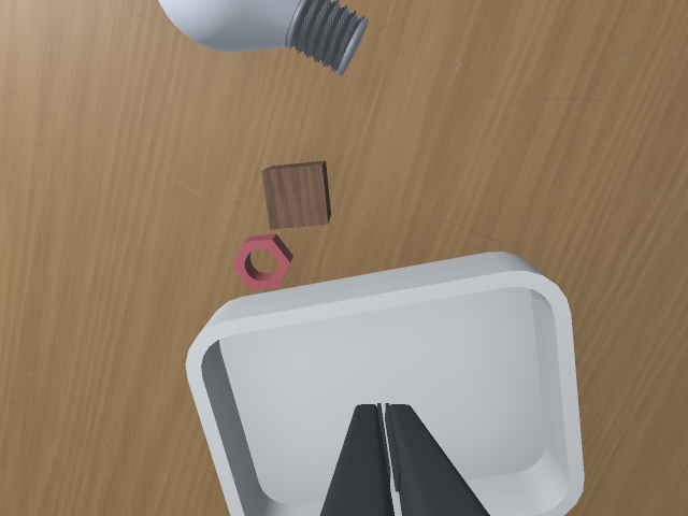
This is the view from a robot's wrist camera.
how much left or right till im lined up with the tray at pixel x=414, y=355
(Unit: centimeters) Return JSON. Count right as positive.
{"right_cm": 3.1}
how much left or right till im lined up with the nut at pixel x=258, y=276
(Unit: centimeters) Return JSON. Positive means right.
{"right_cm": -5.3}
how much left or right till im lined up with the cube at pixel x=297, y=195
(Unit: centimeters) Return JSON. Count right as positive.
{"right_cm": -3.0}
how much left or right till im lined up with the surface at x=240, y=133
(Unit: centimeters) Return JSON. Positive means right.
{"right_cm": -6.0}
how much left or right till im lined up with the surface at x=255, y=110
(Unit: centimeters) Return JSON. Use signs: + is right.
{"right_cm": -5.2}
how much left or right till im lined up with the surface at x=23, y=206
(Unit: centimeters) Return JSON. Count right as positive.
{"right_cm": -17.7}
